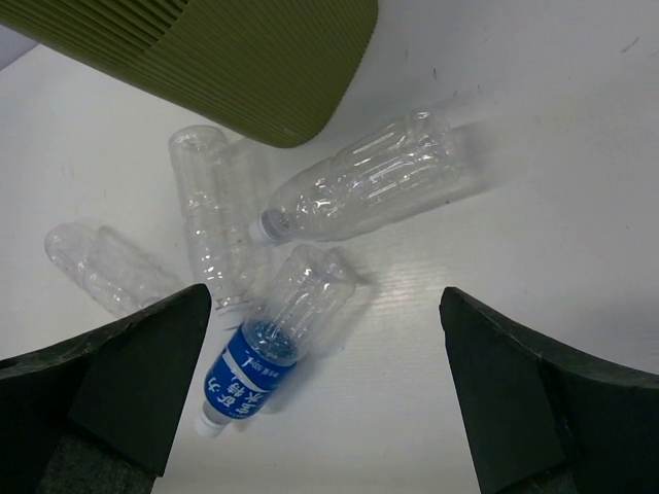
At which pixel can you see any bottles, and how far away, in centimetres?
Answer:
x=366, y=185, 32 cm
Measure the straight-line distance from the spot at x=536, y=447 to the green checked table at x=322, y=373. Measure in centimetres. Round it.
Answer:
I can't answer that: there isn't a green checked table in the photo.
